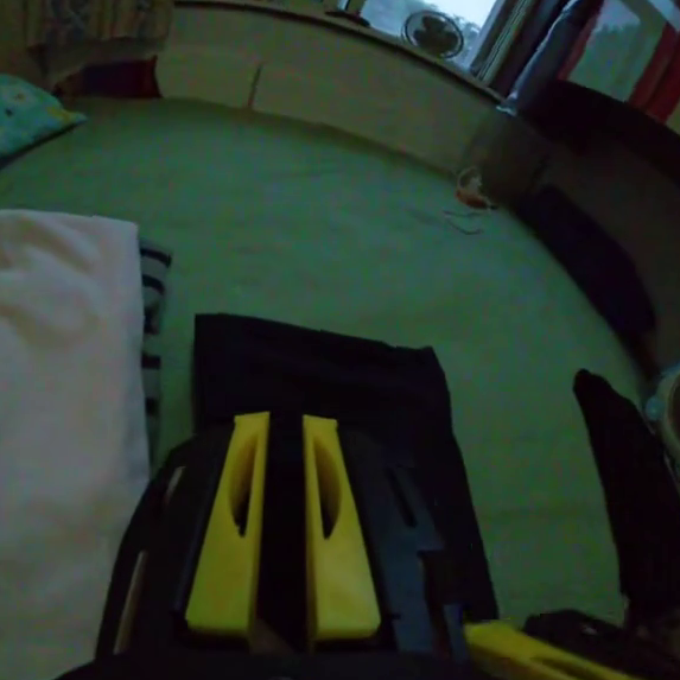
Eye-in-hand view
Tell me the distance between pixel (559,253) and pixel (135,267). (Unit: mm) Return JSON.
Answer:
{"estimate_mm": 1747}
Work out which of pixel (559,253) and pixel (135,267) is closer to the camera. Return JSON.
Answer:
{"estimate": "pixel (135,267)"}
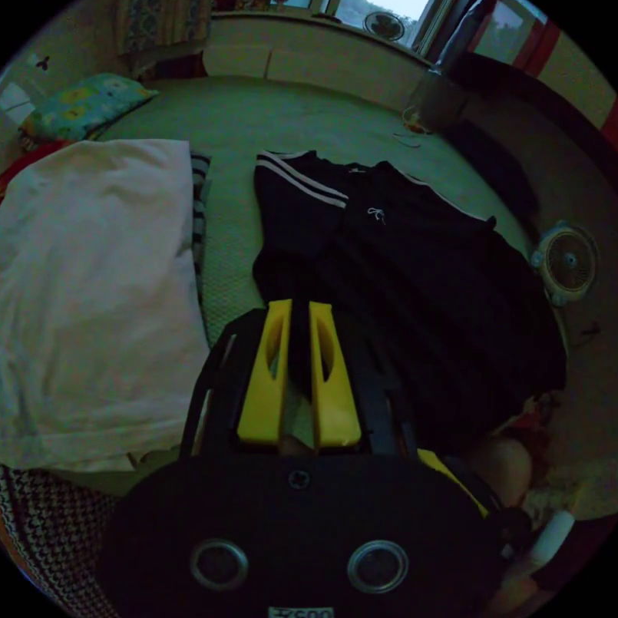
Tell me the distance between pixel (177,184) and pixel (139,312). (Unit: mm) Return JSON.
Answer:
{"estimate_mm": 195}
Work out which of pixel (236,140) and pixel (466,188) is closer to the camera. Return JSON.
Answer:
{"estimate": "pixel (236,140)"}
